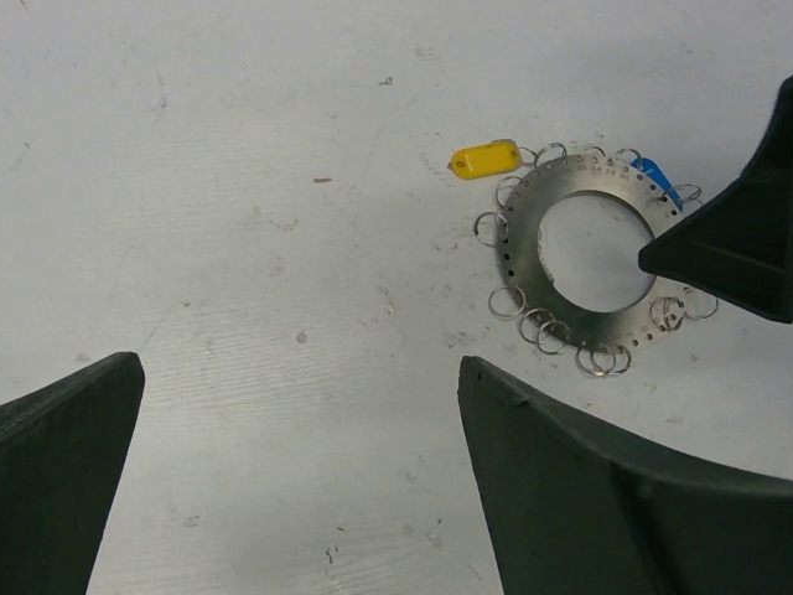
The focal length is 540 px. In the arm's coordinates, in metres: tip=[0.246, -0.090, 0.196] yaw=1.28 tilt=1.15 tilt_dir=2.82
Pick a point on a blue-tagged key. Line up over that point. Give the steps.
Blue-tagged key: pixel (642, 164)
Spot straight below the gripper: (291, 409)
Offset right in the image ≈ 0.249 m
Offset up in the image ≈ 0.177 m
Image right, in the arm's axes = (cos(yaw), sin(yaw)) = (cos(1.28), sin(1.28)) = (0.287, 0.958)
Image up, in the arm's axes = (-sin(yaw), cos(yaw)) = (-0.958, 0.287)
Move = offset right * image right + offset up * image up = 0.249 * (0.287, 0.958) + 0.177 * (-0.958, 0.287) = (-0.098, 0.289) m
Goal = tip + move = (0.246, -0.090) + (-0.098, 0.289) = (0.148, 0.199) m
Length of the move = sqrt((-0.098)^2 + 0.289^2) = 0.305 m
Lined up before moving (within 0.02 m)? 0.305 >= 0.02, so no
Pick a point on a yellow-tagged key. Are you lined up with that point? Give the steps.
Yellow-tagged key: pixel (488, 160)
Spot straight below the gripper: (291, 409)
Offset right in the image ≈ 0.134 m
Offset up in the image ≈ 0.173 m
Image right, in the arm's axes = (cos(yaw), sin(yaw)) = (cos(1.28), sin(1.28)) = (0.287, 0.958)
Image up, in the arm's axes = (-sin(yaw), cos(yaw)) = (-0.958, 0.287)
Move = offset right * image right + offset up * image up = 0.134 * (0.287, 0.958) + 0.173 * (-0.958, 0.287) = (-0.127, 0.178) m
Goal = tip + move = (0.246, -0.090) + (-0.127, 0.178) = (0.119, 0.088) m
Length of the move = sqrt((-0.127)^2 + 0.178^2) = 0.219 m
Lined up (within 0.02 m)? 0.219 >= 0.02, so no
